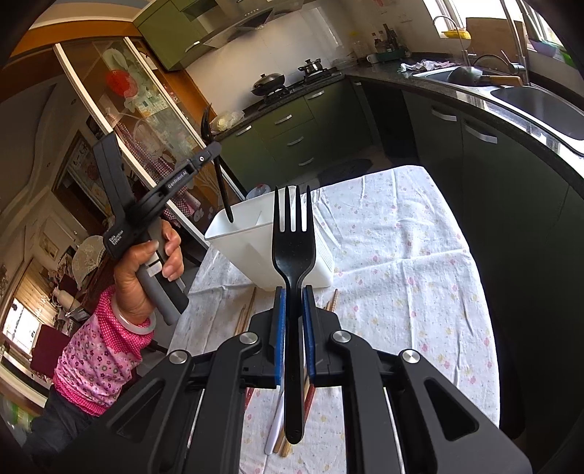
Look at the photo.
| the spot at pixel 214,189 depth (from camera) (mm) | 1660 |
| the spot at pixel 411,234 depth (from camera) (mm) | 329 |
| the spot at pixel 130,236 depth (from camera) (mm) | 176 |
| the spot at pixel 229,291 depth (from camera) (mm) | 453 |
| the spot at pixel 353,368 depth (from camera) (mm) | 62 |
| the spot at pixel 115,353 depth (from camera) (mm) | 204 |
